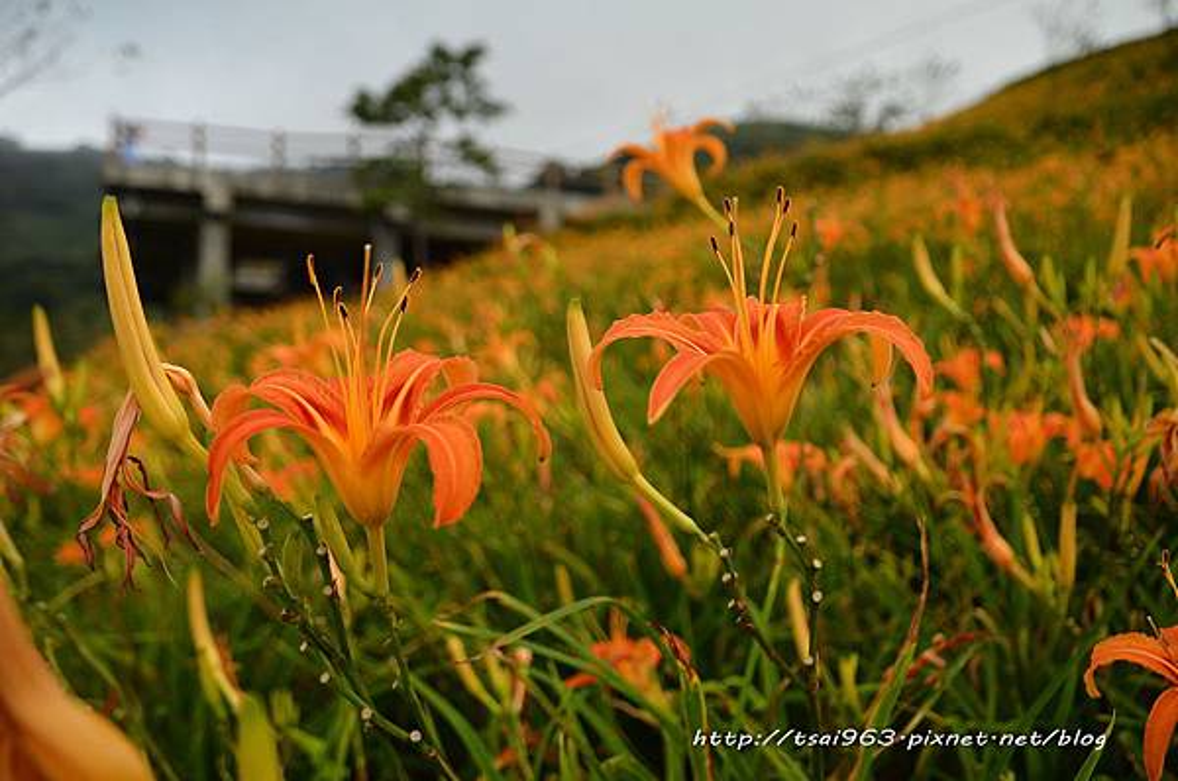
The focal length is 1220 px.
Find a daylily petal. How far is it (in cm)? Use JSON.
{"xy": [862, 324], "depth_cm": 38.0}
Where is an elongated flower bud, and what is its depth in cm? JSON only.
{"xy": [138, 334], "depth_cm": 37.5}
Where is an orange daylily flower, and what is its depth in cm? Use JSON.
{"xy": [370, 416], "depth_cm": 41.1}
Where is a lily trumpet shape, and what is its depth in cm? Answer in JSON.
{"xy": [754, 342], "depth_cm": 41.9}
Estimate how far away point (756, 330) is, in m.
0.421
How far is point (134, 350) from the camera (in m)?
0.373
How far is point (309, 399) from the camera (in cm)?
39.7
